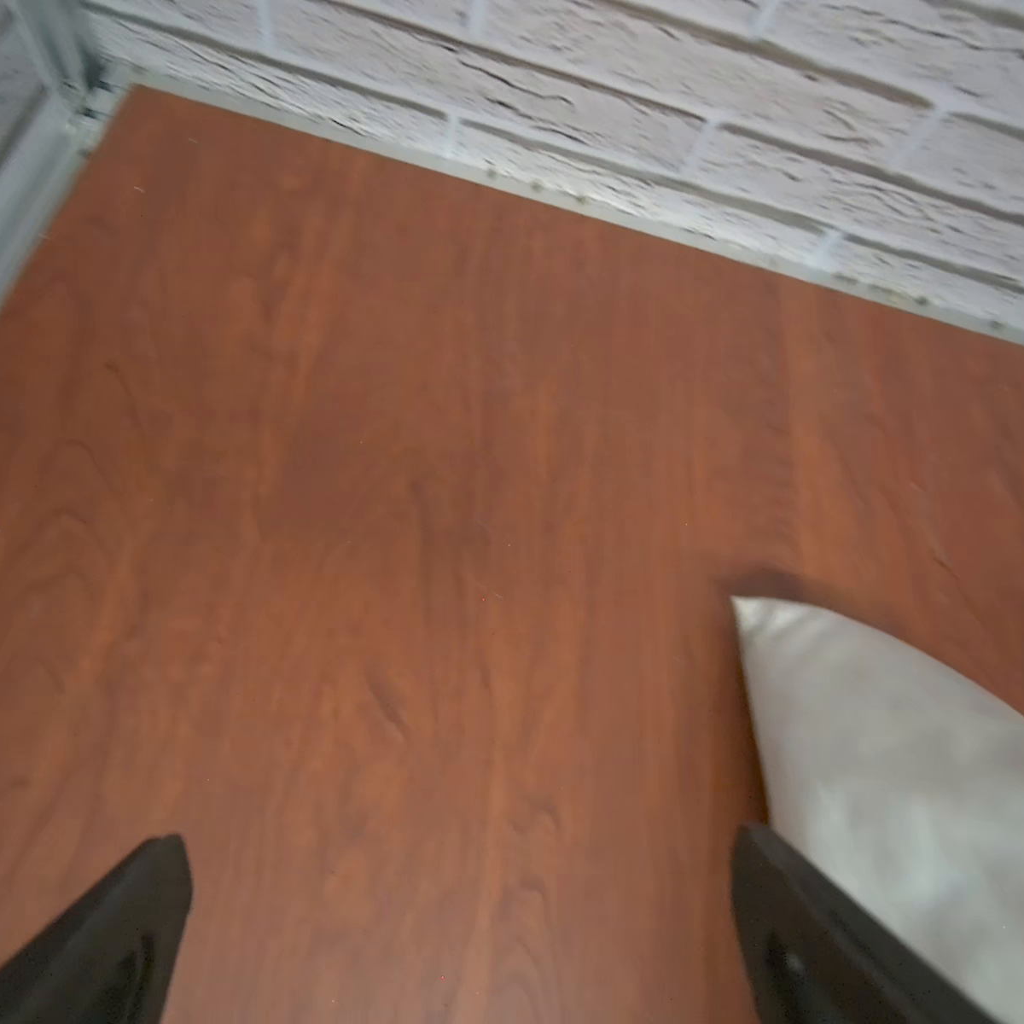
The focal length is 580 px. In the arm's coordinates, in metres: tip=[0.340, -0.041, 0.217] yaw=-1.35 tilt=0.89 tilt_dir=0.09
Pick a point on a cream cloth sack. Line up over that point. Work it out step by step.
Cream cloth sack: pixel (928, 798)
Spot straight below the gripper: (396, 814)
Error right in the image ≈ 0.225 m
Error up in the image ≈ 0.005 m
Image right, in the arm's axes = (cos(yaw), sin(yaw)) = (cos(-1.35), sin(-1.35)) = (0.219, -0.976)
Image up, in the arm's axes = (-sin(yaw), cos(yaw)) = (0.976, 0.219)
Move = error right × image right + error up × image up = 0.225 × (0.219, -0.976) + 0.005 × (0.976, 0.219) = (0.054, -0.219) m
Target = tip + move = (0.340, -0.041) + (0.054, -0.219) = (0.394, -0.260) m
Length of the move = √(0.054² + (-0.219)²) = 0.226 m
Already lined up (within 0.02 m)? 0.226 ≥ 0.02, so no
